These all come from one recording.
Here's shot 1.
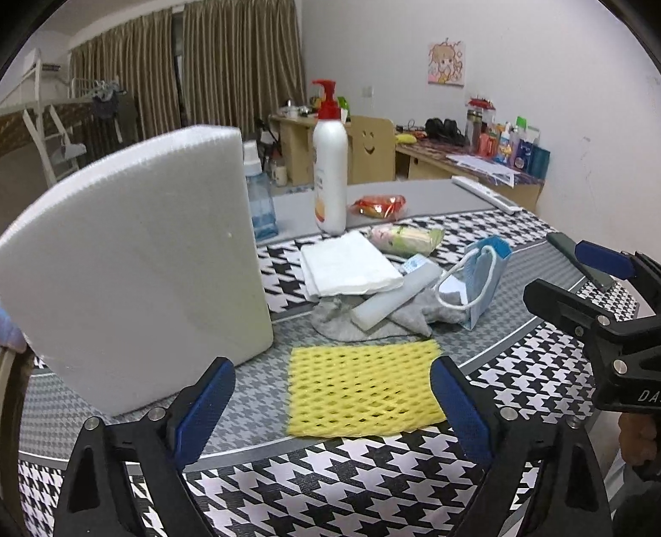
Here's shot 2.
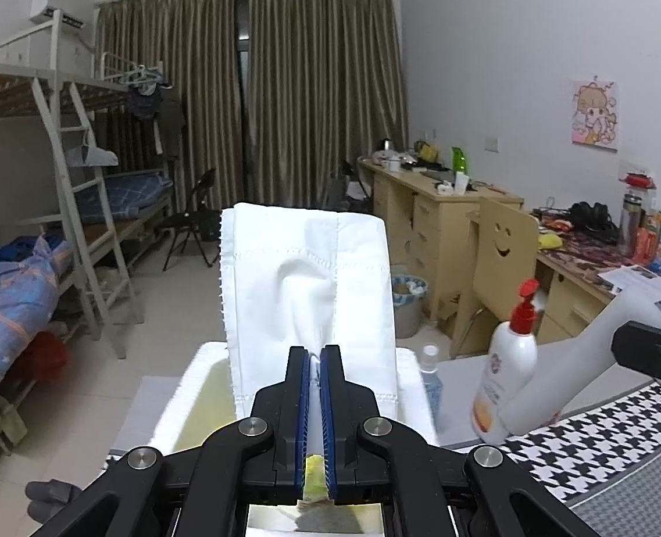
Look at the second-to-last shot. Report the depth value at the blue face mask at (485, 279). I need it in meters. ~0.173 m
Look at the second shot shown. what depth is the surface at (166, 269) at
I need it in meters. ~2.695 m
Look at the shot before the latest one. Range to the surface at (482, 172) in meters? ~0.701 m
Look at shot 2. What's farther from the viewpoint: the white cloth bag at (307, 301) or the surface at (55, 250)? the surface at (55, 250)
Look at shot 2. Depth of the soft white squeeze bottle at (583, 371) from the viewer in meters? ~0.123 m
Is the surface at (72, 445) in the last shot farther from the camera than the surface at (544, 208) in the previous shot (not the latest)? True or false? true
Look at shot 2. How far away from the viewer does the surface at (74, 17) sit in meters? ~2.107 m
